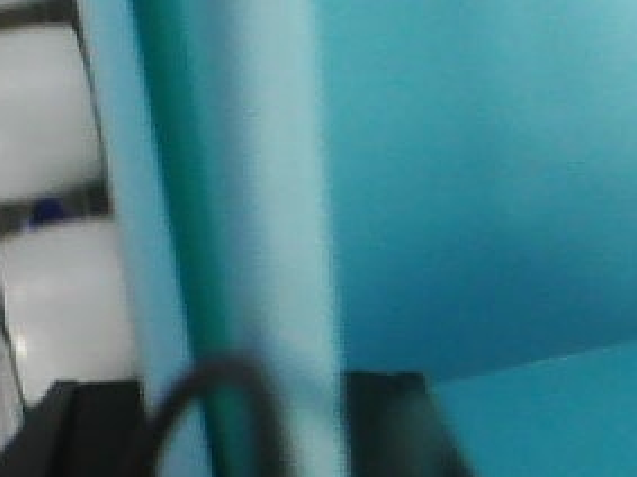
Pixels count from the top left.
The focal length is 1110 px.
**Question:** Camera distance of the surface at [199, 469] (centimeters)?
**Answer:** roughly 9.1 centimeters

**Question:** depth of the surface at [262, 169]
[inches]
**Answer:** roughly 3.9 inches

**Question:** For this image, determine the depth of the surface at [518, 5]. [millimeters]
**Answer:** roughly 223 millimeters

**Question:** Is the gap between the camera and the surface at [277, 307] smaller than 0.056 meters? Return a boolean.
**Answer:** false

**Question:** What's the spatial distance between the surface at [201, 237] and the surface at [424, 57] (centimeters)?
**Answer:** roughly 13.4 centimeters

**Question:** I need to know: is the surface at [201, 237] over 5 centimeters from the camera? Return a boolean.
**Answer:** true

